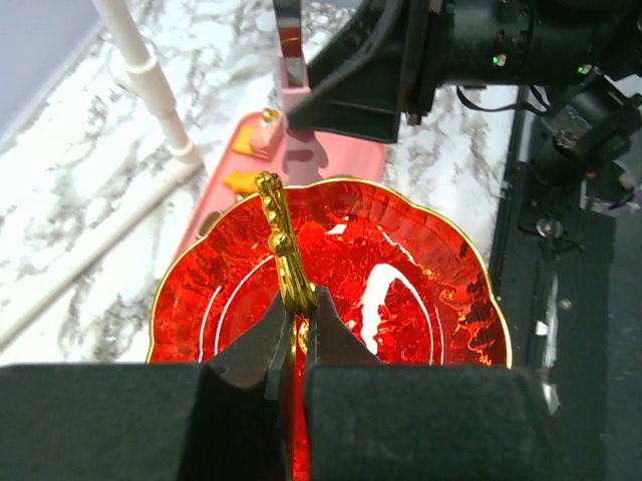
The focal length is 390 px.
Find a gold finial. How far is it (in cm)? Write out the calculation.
Position in the image: (297, 290)
Opposite edges: (268, 172), (304, 317)
Size in the image = sqrt((304 - 268)**2 + (317 - 172)**2) = 149 px
Real size ~ 4.8 cm
Distance = focal length * real size / size in the image = 390 * 4.8 / 149 = 12.6 cm
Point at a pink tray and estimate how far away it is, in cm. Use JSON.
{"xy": [355, 157], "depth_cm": 54.9}
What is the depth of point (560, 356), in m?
0.430
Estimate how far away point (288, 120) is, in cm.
29.2
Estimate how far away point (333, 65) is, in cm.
30.7
